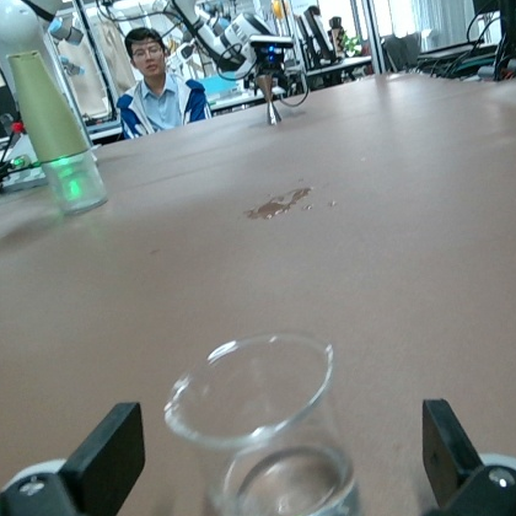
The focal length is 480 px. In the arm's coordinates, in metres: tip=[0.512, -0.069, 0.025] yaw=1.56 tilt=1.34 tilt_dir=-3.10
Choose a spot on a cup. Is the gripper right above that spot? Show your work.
Cup: at (252, 408)
Going straight down, the gripper lands at: (305, 473)
Error right in the image: about -0.024 m
Error up in the image: about 0.042 m
Image right, in the arm's axes = (cos(yaw), sin(yaw)) = (cos(1.56), sin(1.56)) = (0.011, 1.000)
Image up, in the arm's axes = (-sin(yaw), cos(yaw)) = (-1.000, 0.011)
Move = error right * image right + error up * image up = -0.024 * (0.011, 1.000) + 0.042 * (-1.000, 0.011) = (-0.042, -0.024) m
Goal = tip + move = (0.512, -0.069) + (-0.042, -0.024) = (0.470, -0.093) m
Distance to move = sqrt((-0.042)^2 + (-0.024)^2) = 0.048 m
Lined up (within 0.02 m)? 0.048 >= 0.02, so no
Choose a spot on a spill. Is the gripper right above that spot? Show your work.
Spill: at (279, 205)
Going straight down, the gripper lands at: (305, 473)
Error right in the image: about -0.030 m
Error up in the image: about 0.351 m
Image right, in the arm's axes = (cos(yaw), sin(yaw)) = (cos(1.56), sin(1.56)) = (0.011, 1.000)
Image up, in the arm's axes = (-sin(yaw), cos(yaw)) = (-1.000, 0.011)
Move = error right * image right + error up * image up = -0.030 * (0.011, 1.000) + 0.351 * (-1.000, 0.011) = (-0.351, -0.026) m
Goal = tip + move = (0.512, -0.069) + (-0.351, -0.026) = (0.161, -0.095) m
Distance to move = sqrt((-0.351)^2 + (-0.026)^2) = 0.352 m
Lined up (within 0.02 m)? 0.352 >= 0.02, so no
